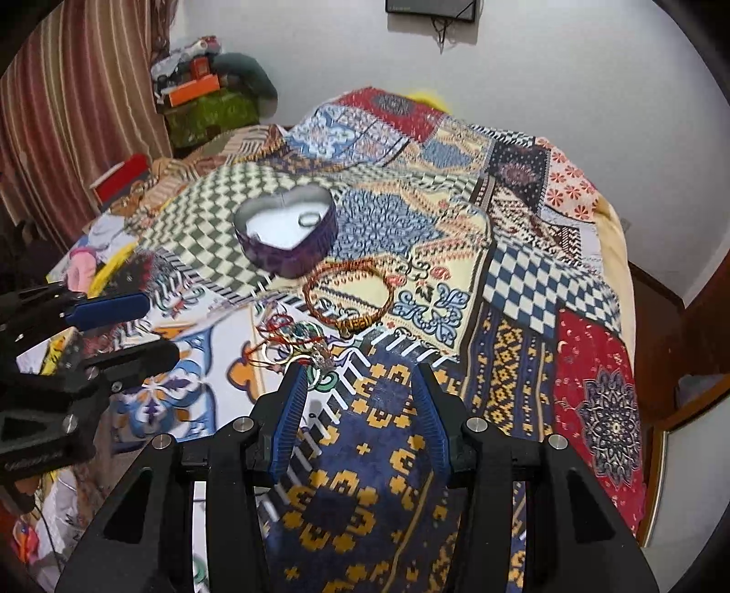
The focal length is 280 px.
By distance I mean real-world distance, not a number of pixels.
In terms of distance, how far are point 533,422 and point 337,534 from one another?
0.143 metres

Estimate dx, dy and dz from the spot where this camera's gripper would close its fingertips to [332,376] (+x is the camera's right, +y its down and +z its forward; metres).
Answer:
(-0.015, 0.007, 0.030)

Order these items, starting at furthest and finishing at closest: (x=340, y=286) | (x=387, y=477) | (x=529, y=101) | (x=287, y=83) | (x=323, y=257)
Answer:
1. (x=287, y=83)
2. (x=529, y=101)
3. (x=323, y=257)
4. (x=340, y=286)
5. (x=387, y=477)

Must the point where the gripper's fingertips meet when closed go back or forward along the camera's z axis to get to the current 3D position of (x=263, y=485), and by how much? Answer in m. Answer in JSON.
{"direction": "back", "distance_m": 0.064}

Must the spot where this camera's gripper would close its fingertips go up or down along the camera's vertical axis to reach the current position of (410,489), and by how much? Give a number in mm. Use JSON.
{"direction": "down", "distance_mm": 51}

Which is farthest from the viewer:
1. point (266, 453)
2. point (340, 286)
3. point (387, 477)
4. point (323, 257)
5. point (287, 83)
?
point (287, 83)

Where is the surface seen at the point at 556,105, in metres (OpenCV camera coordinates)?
(0.897, -0.877, 0.780)

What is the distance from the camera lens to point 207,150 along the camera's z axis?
92.0cm

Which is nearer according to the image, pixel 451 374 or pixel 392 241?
pixel 451 374

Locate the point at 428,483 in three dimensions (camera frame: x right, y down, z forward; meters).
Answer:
(0.035, 0.088, 0.113)

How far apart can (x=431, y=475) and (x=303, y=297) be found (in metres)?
0.139

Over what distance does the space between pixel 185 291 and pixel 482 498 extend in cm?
26.7

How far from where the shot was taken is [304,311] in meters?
0.189

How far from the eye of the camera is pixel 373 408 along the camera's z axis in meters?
0.145

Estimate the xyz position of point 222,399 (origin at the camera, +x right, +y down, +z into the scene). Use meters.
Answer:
(-0.076, 0.056, 0.141)

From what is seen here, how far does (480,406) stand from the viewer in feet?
0.497

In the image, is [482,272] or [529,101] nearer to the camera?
[482,272]

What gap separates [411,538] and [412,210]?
0.292m

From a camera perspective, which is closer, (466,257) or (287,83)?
(466,257)

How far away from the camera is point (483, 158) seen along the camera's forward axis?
1.747ft

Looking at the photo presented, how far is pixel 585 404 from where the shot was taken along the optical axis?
167mm

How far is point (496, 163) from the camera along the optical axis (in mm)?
524

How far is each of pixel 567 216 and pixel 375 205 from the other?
439 mm

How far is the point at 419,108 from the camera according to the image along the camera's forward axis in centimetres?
58.1

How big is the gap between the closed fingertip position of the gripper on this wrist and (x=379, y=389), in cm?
3.0

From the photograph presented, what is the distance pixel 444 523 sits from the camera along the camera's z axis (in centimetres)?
9.9

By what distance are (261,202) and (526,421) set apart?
30.5 centimetres
